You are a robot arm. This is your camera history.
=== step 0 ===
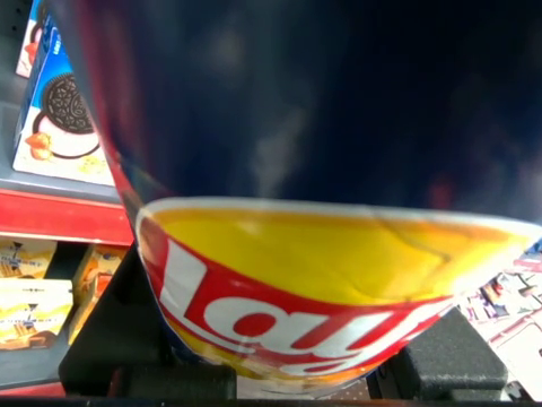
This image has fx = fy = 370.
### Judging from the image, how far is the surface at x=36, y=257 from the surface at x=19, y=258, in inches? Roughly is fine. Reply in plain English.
I get 1 inch.

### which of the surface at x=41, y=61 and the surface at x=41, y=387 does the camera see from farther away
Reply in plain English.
The surface at x=41, y=387.

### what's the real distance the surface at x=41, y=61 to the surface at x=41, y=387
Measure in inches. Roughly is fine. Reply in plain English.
Around 21 inches.

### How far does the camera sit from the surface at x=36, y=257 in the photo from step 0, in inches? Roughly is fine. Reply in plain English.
Close to 22 inches.

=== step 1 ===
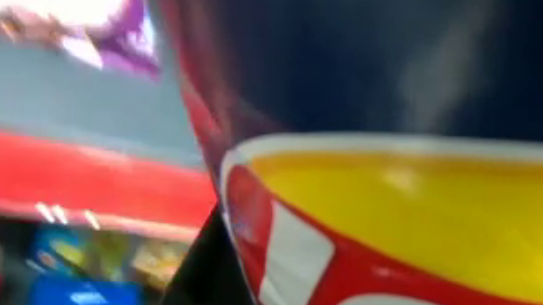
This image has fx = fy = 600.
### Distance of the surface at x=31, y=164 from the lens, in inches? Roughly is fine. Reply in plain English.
Its depth is about 14 inches.

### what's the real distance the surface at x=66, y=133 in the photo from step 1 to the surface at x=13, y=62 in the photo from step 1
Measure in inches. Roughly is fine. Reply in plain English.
I'd say 2 inches.

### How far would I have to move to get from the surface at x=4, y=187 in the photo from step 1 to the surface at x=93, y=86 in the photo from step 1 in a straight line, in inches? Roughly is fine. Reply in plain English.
I get 3 inches.

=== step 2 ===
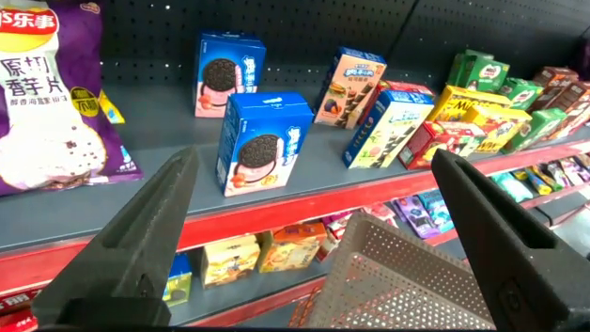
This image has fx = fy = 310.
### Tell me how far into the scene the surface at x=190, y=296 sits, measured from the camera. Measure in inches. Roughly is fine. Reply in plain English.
I'd say 28 inches.

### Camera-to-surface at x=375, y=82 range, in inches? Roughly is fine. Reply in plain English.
22 inches from the camera.

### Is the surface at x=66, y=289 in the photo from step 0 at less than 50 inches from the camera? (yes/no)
Yes

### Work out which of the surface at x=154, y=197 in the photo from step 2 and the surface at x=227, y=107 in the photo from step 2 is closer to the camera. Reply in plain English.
The surface at x=154, y=197 in the photo from step 2 is in front.

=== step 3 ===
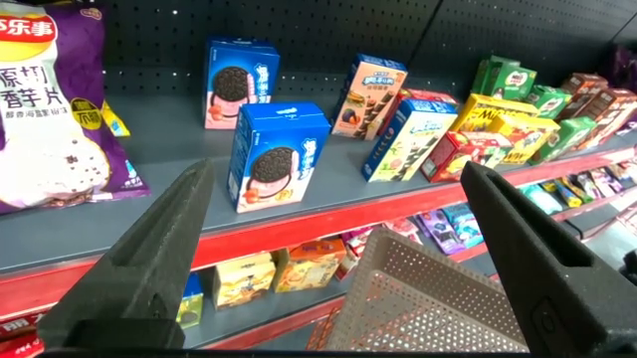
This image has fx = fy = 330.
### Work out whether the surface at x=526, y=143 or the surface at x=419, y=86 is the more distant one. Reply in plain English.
The surface at x=419, y=86, I'd say.

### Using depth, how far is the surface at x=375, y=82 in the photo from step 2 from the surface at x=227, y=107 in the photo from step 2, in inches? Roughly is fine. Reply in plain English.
About 12 inches, straight-line.

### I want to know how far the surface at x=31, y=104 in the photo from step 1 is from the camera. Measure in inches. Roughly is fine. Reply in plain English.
Around 14 inches.

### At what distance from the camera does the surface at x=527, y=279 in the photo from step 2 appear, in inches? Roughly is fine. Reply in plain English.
Looks like 3 inches.

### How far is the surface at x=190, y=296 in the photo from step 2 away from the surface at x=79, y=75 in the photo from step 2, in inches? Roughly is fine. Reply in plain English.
About 22 inches, straight-line.

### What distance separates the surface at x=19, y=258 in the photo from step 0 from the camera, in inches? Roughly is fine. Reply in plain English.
It's roughly 22 inches from the lens.

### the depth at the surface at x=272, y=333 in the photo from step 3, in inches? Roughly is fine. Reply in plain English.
31 inches.

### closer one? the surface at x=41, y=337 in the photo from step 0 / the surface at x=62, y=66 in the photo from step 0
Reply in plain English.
That's the surface at x=62, y=66 in the photo from step 0.

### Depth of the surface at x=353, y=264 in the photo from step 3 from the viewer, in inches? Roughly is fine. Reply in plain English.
33 inches.

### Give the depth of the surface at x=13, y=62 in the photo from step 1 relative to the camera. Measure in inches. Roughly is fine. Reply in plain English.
Somewhere near 15 inches.

